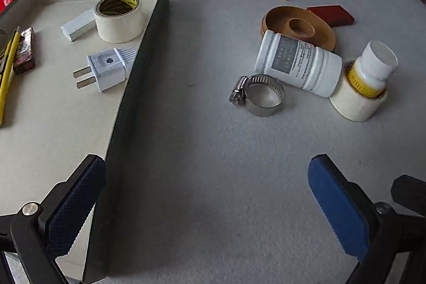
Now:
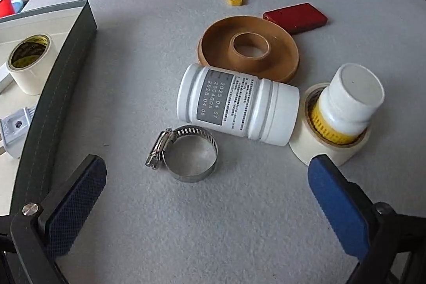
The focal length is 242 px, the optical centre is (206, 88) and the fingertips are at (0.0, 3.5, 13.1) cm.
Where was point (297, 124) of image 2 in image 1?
[338, 81]
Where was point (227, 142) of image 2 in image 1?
[288, 90]
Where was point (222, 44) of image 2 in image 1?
[280, 23]
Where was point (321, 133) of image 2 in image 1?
[355, 87]
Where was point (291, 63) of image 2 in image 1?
[329, 45]
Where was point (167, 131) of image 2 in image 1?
[245, 76]
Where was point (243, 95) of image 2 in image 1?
[306, 54]
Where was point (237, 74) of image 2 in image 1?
[300, 40]
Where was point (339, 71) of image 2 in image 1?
[369, 44]
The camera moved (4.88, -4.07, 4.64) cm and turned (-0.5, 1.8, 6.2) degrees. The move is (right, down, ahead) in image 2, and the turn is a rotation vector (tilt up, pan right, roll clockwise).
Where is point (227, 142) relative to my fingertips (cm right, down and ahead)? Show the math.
Match in image 1: (288, 90)
Lens distortion: small
Without the rotation = (288, 90) rotated by (0.5, -1.8, -6.2) degrees = (279, 80)
Disparity in y = 80 − 142 = -62 px
Pixels from centre = 80 − 88 = -8 px
Depth = (focal length × move down − pixels from centre × move ahead) ÷ disparity = (242 × (-4.07) − (-8) × 4.64) ÷ (-62) = (-984.94 − (-37.12)) ÷ (-62) = -947.82 ÷ (-62) = 15.3 cm
Right of the camera = (x − centre x) × depth ÷ focal length = (227 − 206) × 15.3 ÷ 242 = 1.3 cm
Down from the camera = (y − centre y) × depth ÷ focal length = (142 − 88) × 15.3 ÷ 242 = 3.4 cm
Offset = (right, down, depth) − fingertips = (1.3, 3.4, 15.3) − (0.0, 3.5, 13.1) = (1.3, -0.1, 2.2) cm
Is that point where the fingertips would close? no
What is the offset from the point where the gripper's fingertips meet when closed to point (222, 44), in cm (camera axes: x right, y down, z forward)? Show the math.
Match in image 1: (280, 23)
Lens distortion: too large to triangulate
Estimated depth ≈ 19.8 cm
Right of the camera = (x − centre x) × depth ÷ focal length = (222 − 206) × 19.8 ÷ 242 = 1.3 cm
Down from the camera = (y − centre y) × depth ÷ focal length = (44 − 88) × 19.8 ÷ 242 = -3.6 cm
Offset = (right, down, depth) − fingertips = (1.3, -3.6, 19.8) − (0.0, 3.5, 13.1) = (1.3, -7.1, 6.7) cm
Is that point where the fingertips would close? no
